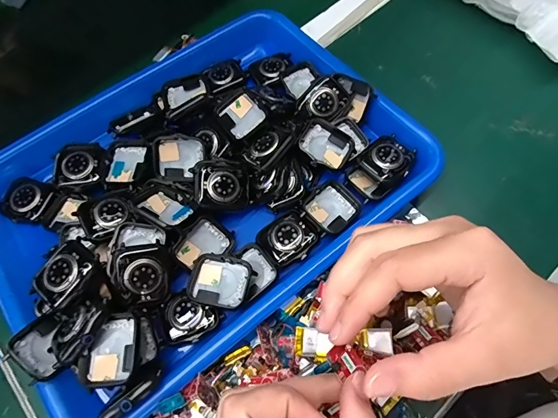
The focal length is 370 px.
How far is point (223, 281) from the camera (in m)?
0.263
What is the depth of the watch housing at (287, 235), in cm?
28.3
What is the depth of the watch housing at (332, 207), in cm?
29.0
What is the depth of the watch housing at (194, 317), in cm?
26.1
